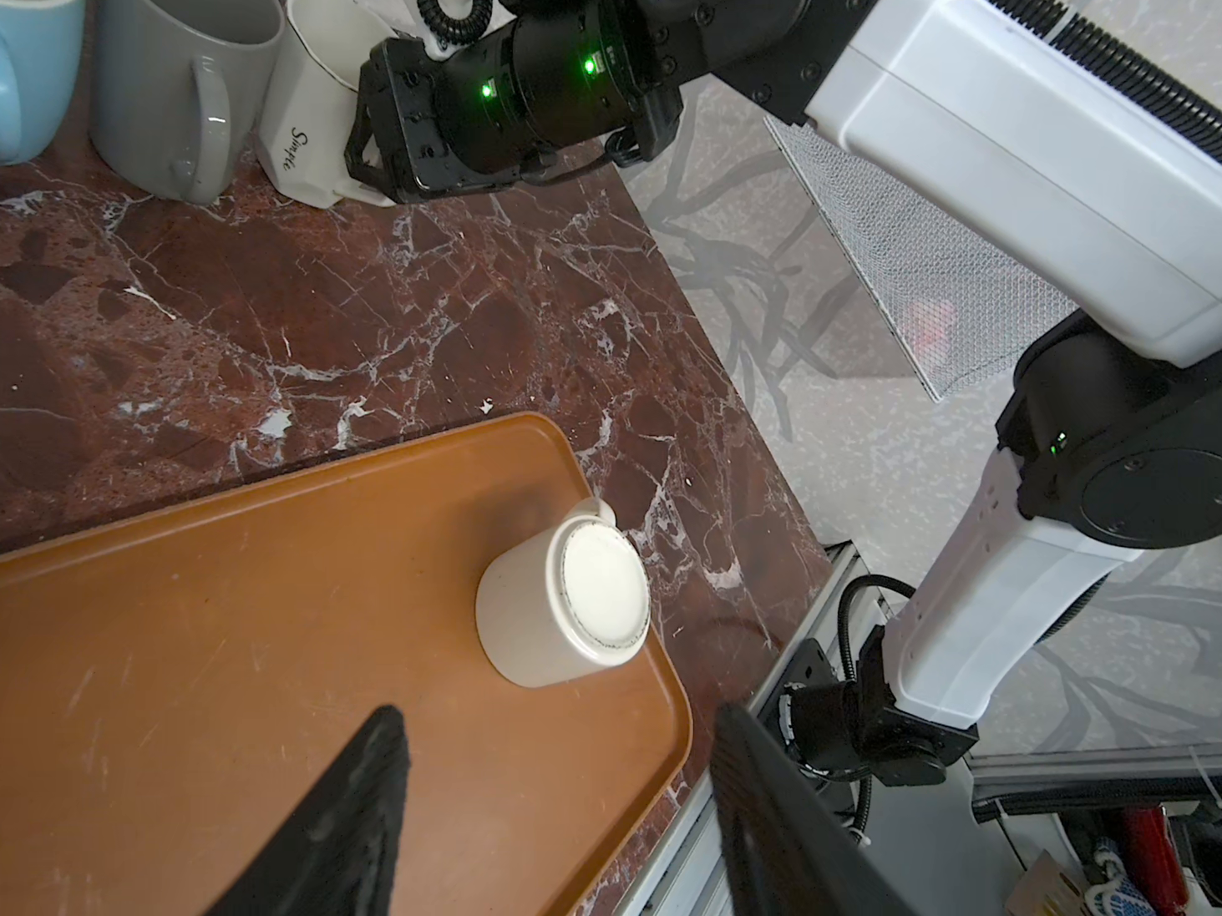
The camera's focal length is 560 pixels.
Swinging the camera left or right: which one points it more away from the orange-brown plastic tray at pixel (103, 700)?
Right.
If I poke the orange-brown plastic tray at pixel (103, 700) on its left side, will it slide toward the centre of the photo?
Yes.
